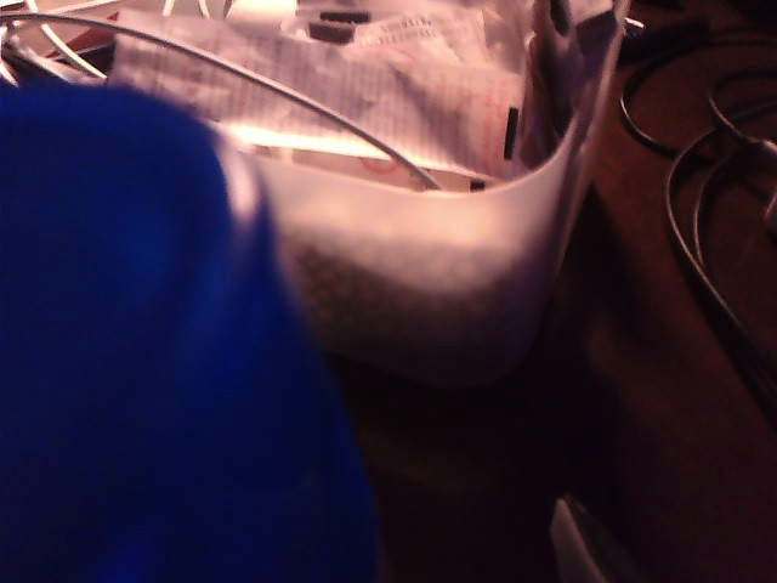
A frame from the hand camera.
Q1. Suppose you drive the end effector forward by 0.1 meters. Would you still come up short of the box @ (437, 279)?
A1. nope

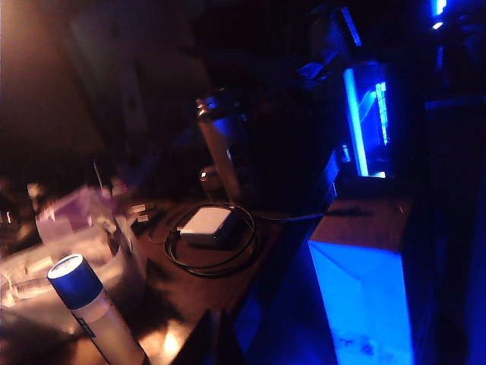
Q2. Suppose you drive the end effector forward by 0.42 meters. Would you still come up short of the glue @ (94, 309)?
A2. nope

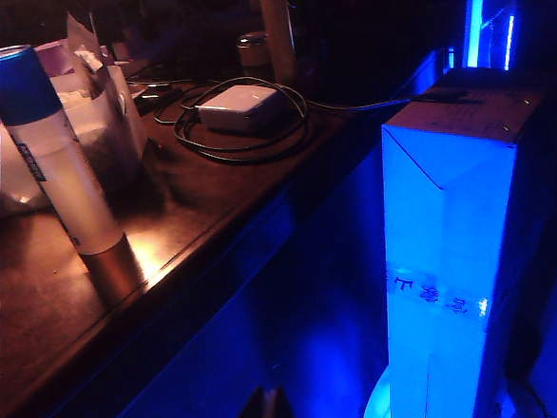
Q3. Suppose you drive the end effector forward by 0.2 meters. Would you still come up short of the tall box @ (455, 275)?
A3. yep

